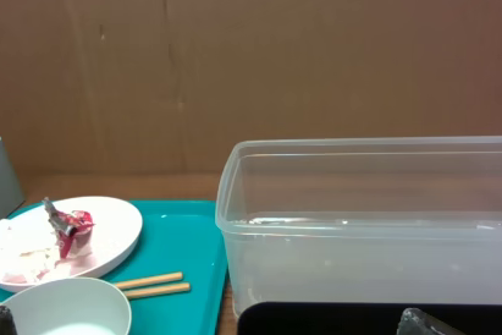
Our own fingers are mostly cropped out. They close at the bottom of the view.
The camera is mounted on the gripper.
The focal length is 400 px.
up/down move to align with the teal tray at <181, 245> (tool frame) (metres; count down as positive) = 0.182
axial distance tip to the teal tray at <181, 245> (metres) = 0.315
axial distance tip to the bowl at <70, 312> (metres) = 0.192
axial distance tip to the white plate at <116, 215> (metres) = 0.363
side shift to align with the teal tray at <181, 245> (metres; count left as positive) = 0.028
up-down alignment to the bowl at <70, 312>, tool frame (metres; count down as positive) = 0.171
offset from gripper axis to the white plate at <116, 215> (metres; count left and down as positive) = [0.112, 0.171]
